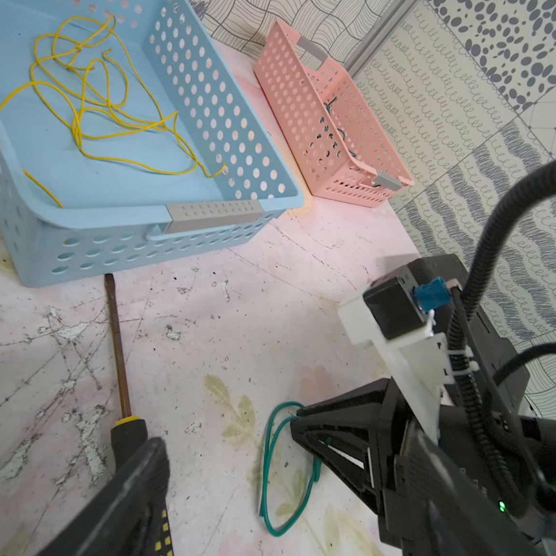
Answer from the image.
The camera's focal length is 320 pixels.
Query: Where do I need to move, side to side and up and down, to be pointing at the pink basket at (349, 162)? Use meters.
Result: 0.084 to the right, 0.014 up
Query: Quick one: lateral offset from the jaws to the blue basket at (135, 217)? Use meters.
Result: 0.079 to the left
Query: How far are the pincers' tips from the screwdriver? Use meters. Just the number.
Result: 0.126
Query: How far does the hand need to go straight ahead to be even with the pink basket at (349, 162)? Use meters. Just the number.
Result: 0.388
